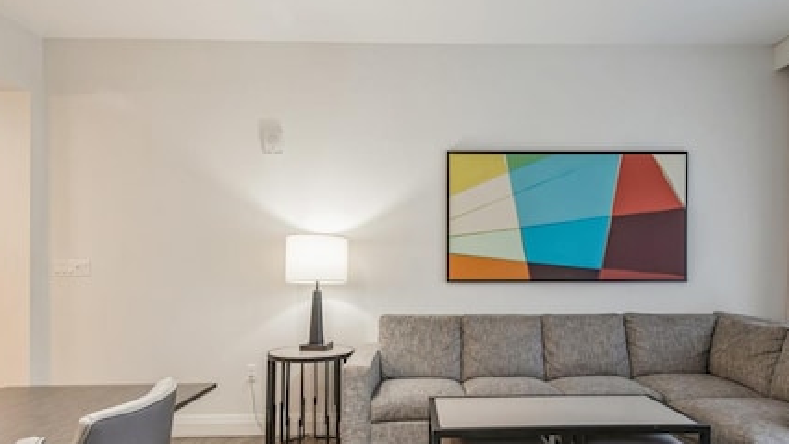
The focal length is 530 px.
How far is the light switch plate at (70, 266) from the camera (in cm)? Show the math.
Opposite edges: (53, 268), (90, 268)
True size ~ 24.9 cm
Apparent size = 90 - 53 = 37 px
Depth = focal length * true size / apparent size = 530 * 24.9 / 37 = 356.7 cm
